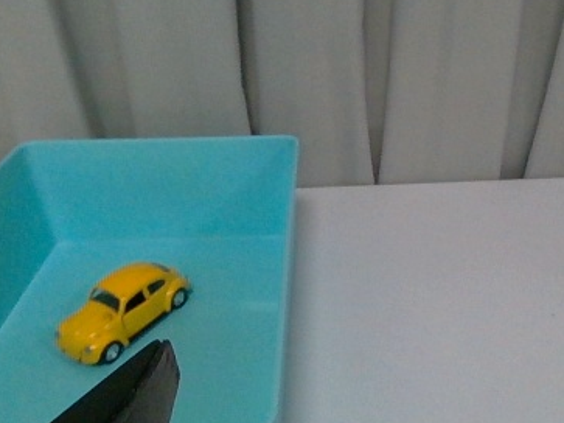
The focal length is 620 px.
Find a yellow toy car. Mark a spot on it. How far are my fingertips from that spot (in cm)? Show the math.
Where the fingertips would meet: pixel (412, 343), depth ≈ 10.2 cm
Yellow toy car: pixel (139, 293), depth ≈ 44.4 cm
Forward = object depth − fingertip depth = 44.4 − 10.2 = 34.2 cm
Right of the fingertips ≈ -16.6 cm
Down from the fingertips ≈ 3.6 cm
Total distance = √(forward² + right² + down²) = √(34.2² + (-16.6)² + 3.6²) = 38.2 cm
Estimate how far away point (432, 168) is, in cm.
66.2
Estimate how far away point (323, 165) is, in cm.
63.9
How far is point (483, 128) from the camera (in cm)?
63.2
